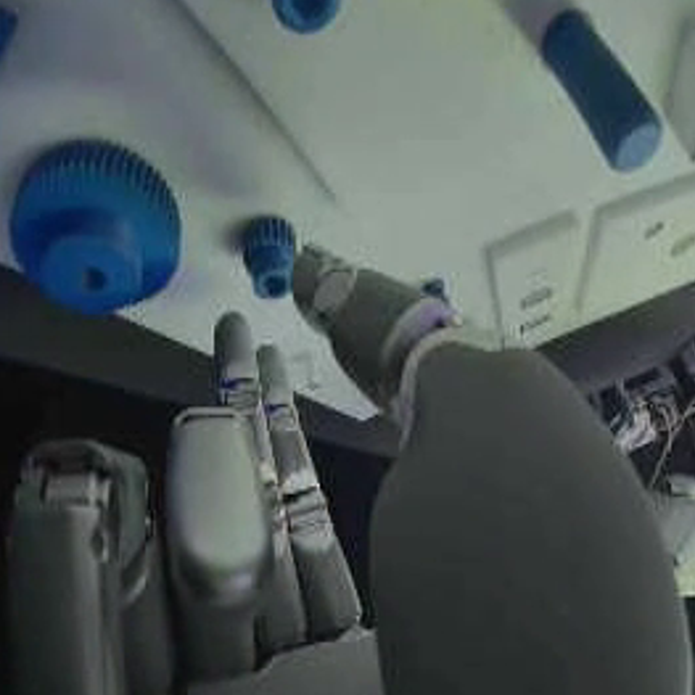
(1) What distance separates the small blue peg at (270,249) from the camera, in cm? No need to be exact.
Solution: 13 cm
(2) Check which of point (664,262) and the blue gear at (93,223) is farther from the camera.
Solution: point (664,262)
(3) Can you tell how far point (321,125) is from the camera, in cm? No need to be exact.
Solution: 10 cm
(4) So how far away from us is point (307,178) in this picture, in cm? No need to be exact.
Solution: 12 cm
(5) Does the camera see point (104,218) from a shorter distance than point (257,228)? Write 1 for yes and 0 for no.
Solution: 1
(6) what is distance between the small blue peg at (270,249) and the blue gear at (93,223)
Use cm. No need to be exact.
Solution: 6 cm
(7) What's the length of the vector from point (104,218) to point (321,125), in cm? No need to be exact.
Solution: 7 cm
